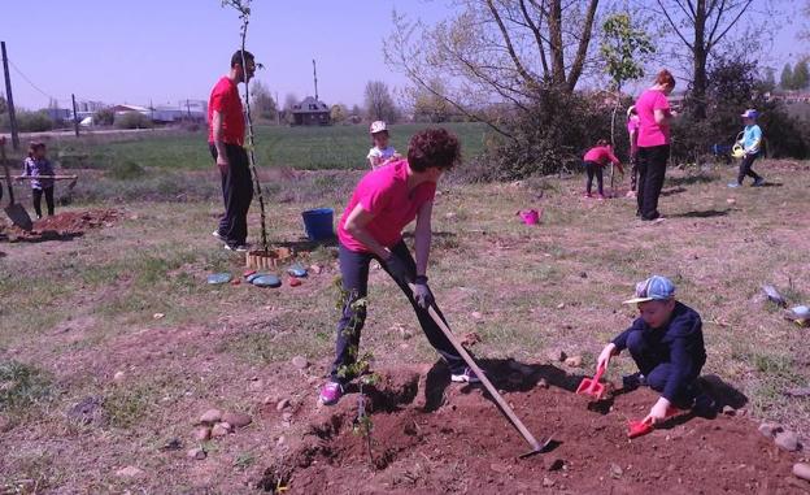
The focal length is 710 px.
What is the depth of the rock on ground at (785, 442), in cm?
302.7
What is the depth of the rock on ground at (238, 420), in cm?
358.0
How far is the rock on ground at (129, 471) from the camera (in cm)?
313.7
